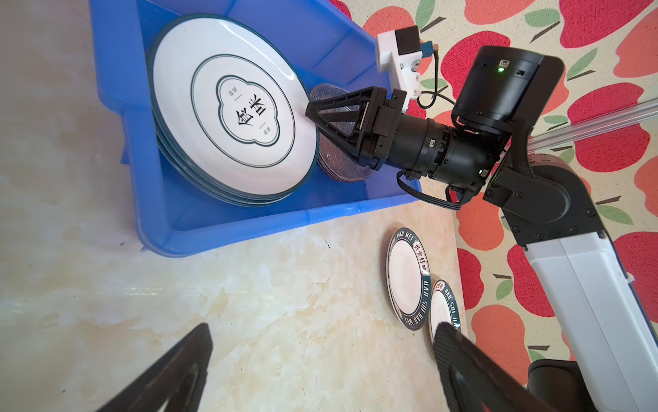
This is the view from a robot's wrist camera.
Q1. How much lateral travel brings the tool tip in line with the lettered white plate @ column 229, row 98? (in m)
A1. The lateral offset of the lettered white plate @ column 229, row 98 from the gripper fingertips is 0.094 m left.

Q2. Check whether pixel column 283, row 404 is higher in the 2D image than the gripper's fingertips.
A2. No.

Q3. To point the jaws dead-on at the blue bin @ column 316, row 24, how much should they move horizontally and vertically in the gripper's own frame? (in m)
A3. The alignment correction needed for the blue bin @ column 316, row 24 in the gripper's frame is 0.005 m left and 0.144 m up.

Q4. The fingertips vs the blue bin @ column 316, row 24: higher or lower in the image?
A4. In the image, the fingertips appear lower than the blue bin @ column 316, row 24.

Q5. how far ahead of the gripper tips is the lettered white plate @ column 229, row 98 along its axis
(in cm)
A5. The along-axis distance from the fingertips to the lettered white plate @ column 229, row 98 works out to 19.5 cm.

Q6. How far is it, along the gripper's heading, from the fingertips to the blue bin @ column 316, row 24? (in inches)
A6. In the pointing direction, the distance still to close between the jaws and the blue bin @ column 316, row 24 is 11.5 in.

